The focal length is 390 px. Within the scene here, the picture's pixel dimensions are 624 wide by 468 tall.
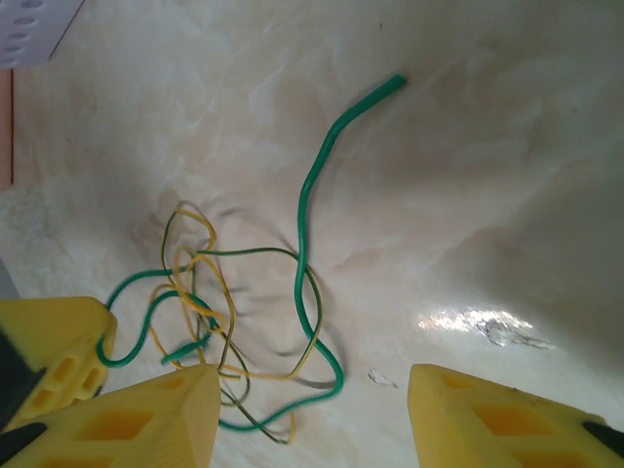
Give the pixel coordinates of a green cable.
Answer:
(305, 195)

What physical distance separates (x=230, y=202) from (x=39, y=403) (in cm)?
10.0

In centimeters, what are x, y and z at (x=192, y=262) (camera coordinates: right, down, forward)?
(-6.2, 1.3, 19.8)

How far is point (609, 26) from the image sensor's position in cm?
7.0

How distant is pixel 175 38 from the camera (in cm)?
14.7

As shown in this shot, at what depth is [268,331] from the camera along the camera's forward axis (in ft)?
0.577

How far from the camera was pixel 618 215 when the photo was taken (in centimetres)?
7.9

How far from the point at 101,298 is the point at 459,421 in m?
0.323

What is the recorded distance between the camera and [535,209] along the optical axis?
89 mm

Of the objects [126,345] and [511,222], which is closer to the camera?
[511,222]

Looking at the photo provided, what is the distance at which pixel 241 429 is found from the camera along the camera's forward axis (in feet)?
0.749

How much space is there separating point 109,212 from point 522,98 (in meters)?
0.239

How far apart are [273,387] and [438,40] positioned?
0.542 ft

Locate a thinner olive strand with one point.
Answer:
(253, 252)

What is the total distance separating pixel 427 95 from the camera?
3.75 inches

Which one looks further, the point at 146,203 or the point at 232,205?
the point at 146,203

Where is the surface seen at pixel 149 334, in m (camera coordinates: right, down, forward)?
(-0.117, 0.070, 0.274)

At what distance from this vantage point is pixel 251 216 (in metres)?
0.155

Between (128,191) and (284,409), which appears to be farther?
(128,191)
